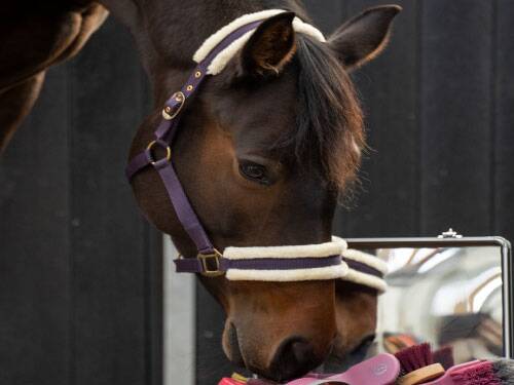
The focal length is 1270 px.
depth from camera for the white sheepskin padding @ 244,38
Use m. Just the number.
2.06
